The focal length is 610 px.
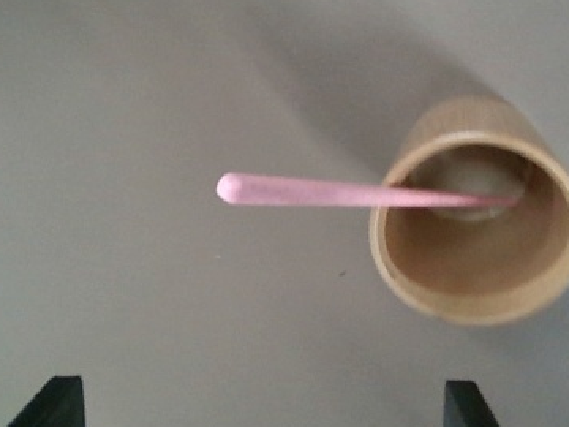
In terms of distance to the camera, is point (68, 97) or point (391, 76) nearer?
point (391, 76)

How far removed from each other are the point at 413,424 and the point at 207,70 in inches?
10.36

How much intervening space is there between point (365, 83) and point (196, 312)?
0.639 feet

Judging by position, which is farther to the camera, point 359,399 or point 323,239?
point 359,399

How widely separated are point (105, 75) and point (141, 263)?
0.422 feet

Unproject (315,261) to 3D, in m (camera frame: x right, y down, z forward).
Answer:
(0.020, 0.030, 0.390)

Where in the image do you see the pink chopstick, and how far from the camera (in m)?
(323, 190), 0.197 m

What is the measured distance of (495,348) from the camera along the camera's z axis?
0.375 m

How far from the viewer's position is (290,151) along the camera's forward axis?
0.372m

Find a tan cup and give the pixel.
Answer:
(482, 209)

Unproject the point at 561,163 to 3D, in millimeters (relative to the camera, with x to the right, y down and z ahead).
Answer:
(153, -27, 330)

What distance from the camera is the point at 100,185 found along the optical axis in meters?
0.417

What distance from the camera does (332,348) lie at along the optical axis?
0.406 metres

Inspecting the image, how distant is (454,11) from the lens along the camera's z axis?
0.320 meters

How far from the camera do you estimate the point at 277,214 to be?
38.7 centimetres

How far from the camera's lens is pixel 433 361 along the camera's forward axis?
1.275 ft

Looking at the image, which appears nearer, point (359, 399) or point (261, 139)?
point (261, 139)

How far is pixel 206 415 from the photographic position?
1.482ft

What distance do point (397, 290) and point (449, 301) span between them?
25 mm
